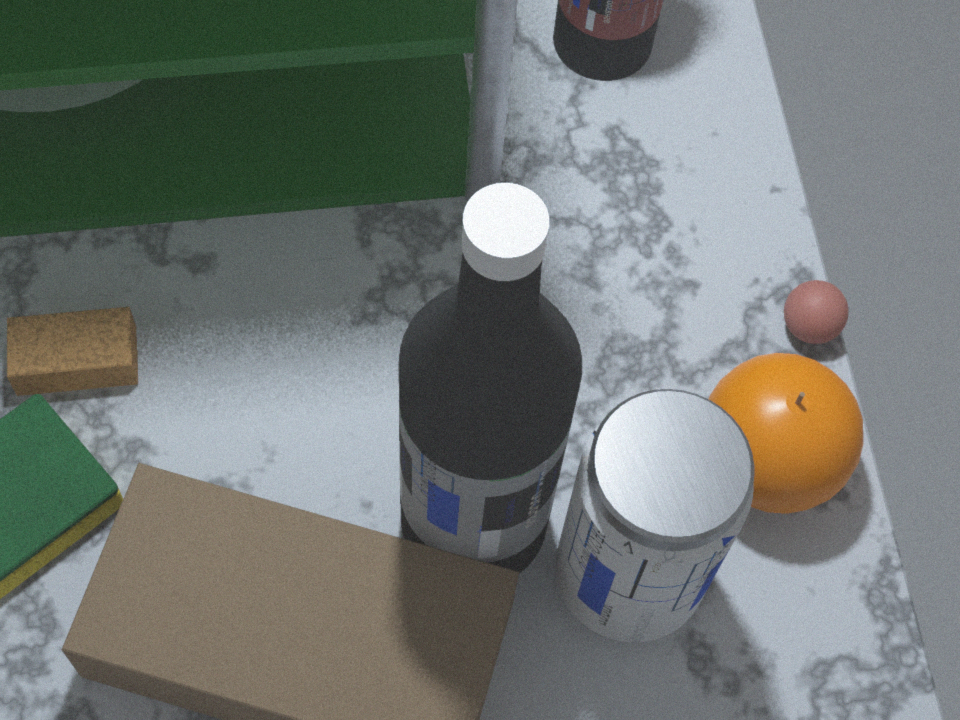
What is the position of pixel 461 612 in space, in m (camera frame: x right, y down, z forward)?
(-0.009, 0.119, 0.755)

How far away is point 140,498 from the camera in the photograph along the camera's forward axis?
30.42 inches

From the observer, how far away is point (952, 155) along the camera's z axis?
6.152ft

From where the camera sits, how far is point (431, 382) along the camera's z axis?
63.7 centimetres

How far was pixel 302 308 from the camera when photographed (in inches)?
34.56

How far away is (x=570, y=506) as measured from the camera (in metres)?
0.738

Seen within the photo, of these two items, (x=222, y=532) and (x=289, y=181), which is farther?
(x=289, y=181)

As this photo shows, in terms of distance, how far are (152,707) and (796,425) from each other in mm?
341

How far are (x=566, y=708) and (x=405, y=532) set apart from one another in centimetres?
11.8

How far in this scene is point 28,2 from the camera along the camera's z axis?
778mm

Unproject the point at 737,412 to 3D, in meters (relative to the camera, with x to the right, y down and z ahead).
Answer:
(0.126, 0.026, 0.789)

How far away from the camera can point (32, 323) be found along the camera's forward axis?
0.839 meters

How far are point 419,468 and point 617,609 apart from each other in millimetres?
127

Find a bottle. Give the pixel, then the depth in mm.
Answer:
(488, 392), 626 mm

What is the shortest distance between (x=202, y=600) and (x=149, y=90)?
321 millimetres

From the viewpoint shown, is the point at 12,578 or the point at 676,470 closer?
the point at 676,470

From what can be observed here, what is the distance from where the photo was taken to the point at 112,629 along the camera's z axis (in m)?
0.744

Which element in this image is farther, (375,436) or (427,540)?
(375,436)

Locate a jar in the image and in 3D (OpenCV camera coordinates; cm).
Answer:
(653,513), at (7.3, 6.4, 67.5)
